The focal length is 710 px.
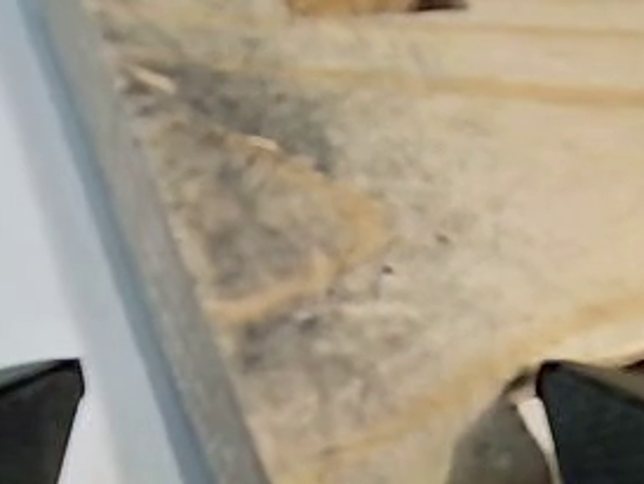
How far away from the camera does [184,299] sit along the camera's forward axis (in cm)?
10.3

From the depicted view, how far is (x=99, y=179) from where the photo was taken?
0.143 metres

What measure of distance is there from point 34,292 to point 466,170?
79 millimetres

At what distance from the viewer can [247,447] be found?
9.0 cm

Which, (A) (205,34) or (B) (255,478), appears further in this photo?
(A) (205,34)

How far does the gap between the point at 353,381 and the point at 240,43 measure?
0.068 meters

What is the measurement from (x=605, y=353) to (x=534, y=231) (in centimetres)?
2.4

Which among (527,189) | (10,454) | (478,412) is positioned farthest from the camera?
(527,189)

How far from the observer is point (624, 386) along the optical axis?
0.268ft

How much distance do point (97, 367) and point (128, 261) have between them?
0.023 meters

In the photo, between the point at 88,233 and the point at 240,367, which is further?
the point at 88,233

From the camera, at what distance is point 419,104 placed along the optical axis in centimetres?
13.7

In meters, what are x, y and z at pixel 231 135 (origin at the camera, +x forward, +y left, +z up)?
(0.120, 0.015, 0.017)

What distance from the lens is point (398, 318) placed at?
105mm

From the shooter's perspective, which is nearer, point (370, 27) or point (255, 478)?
point (255, 478)

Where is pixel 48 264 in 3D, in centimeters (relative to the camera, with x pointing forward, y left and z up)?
(12.7, 4.9, -0.4)

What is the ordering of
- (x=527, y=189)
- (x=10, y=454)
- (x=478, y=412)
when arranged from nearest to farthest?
1. (x=10, y=454)
2. (x=478, y=412)
3. (x=527, y=189)

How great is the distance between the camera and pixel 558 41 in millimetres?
163

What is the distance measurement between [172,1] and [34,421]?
0.280ft

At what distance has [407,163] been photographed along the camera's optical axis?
12.6 centimetres

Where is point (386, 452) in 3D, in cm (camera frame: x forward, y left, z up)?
(9.2, -0.9, -2.8)

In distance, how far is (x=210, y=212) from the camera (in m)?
0.109

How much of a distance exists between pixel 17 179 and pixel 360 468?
89 millimetres
